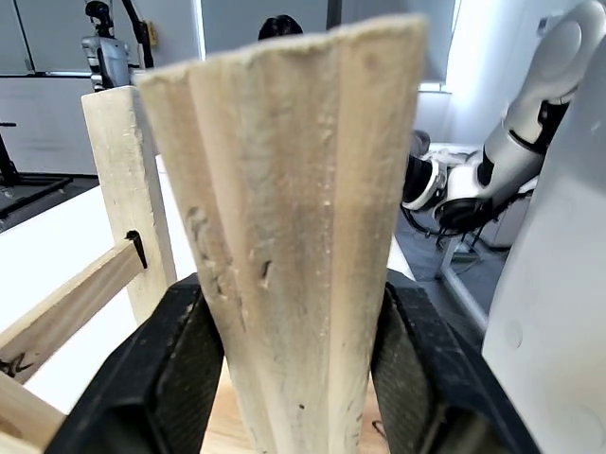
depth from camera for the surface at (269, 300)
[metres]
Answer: ~0.062 m
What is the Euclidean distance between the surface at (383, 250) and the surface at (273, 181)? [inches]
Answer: ~1.1 in
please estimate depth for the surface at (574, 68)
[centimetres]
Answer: ~22.1 cm
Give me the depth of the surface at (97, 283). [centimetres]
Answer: ~15.3 cm
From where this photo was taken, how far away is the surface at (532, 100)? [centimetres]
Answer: ~26.8 cm
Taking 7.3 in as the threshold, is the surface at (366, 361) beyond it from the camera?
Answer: No
